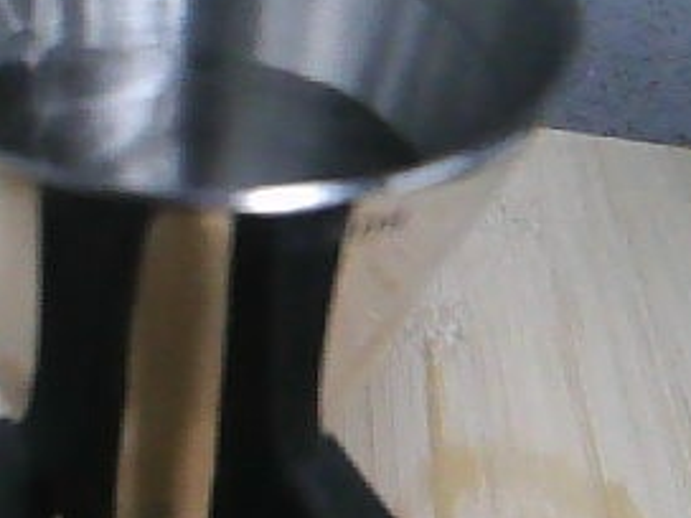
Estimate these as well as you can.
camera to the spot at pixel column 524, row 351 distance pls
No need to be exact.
Estimated at 26 cm.

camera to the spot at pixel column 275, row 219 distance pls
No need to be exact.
Estimated at 6 cm.

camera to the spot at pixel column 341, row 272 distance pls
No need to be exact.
Estimated at 7 cm.

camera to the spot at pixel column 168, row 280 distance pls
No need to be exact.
Estimated at 6 cm.

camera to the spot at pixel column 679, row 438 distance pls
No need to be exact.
Estimated at 25 cm.

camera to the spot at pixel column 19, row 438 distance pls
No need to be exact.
Estimated at 10 cm.

